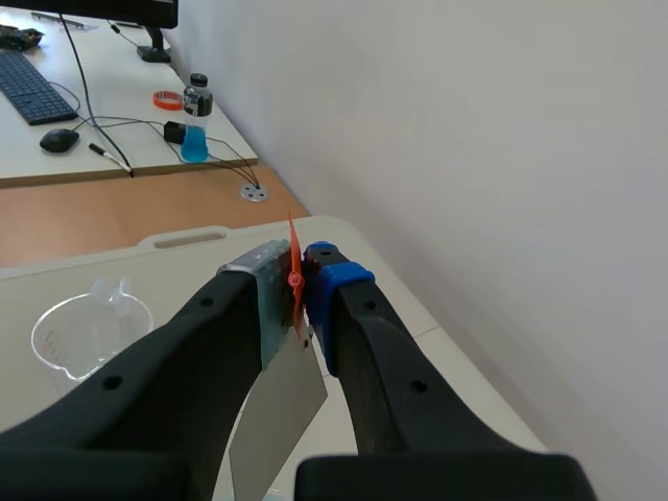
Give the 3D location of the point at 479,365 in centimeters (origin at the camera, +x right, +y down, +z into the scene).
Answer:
(24.9, 21.0, 72.5)

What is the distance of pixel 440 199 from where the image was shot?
2.375 feet

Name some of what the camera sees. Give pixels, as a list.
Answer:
- thin orange handle [293, 265]

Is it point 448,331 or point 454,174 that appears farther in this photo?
point 448,331

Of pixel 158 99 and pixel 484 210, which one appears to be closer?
pixel 484 210

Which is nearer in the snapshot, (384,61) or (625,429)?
(625,429)

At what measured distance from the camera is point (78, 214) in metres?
0.84

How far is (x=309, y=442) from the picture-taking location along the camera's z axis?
0.42 metres

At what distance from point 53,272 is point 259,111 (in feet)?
2.67

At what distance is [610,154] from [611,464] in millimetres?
431

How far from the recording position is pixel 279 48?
102.6 centimetres

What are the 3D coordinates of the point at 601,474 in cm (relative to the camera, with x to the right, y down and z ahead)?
(38.0, 32.8, 58.4)

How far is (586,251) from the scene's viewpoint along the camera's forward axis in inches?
21.48

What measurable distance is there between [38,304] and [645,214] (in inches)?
27.96

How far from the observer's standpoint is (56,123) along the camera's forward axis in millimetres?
1034

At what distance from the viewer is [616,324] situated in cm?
53.1

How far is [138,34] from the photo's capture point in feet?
5.18

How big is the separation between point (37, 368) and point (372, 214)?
24.92 inches
